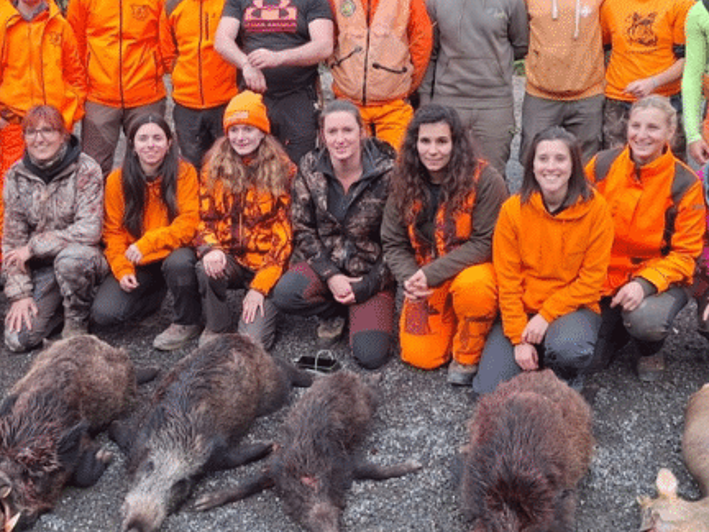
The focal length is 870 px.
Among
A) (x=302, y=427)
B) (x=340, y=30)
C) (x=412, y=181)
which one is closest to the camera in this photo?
(x=302, y=427)

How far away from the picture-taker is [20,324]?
5.81m

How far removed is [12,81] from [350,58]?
2.73 metres

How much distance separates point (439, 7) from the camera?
23.0ft

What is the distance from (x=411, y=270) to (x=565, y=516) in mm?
2145

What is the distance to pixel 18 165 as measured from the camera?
593 centimetres

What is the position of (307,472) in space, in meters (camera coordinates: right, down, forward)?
(-0.23, 1.02, 4.31)

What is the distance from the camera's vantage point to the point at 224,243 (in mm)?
6013

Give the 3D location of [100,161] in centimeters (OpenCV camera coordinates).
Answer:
(-216, -89, 725)

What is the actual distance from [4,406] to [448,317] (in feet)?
9.20

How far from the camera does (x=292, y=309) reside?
5.92 meters

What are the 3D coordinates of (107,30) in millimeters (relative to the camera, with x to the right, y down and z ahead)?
(-2002, -1917, 6915)

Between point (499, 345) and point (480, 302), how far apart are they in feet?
0.93

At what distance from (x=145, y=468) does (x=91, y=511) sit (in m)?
0.33

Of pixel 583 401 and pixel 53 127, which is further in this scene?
pixel 53 127

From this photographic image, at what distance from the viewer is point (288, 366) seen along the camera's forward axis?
5.53 meters

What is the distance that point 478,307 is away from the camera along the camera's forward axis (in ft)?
17.8

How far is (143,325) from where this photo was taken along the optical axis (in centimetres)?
639

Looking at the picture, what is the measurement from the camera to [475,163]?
222 inches

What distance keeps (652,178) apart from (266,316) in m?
2.56

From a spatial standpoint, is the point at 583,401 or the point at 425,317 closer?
the point at 583,401

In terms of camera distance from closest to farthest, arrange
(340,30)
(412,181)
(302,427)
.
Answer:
(302,427) < (412,181) < (340,30)

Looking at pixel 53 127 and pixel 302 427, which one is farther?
pixel 53 127
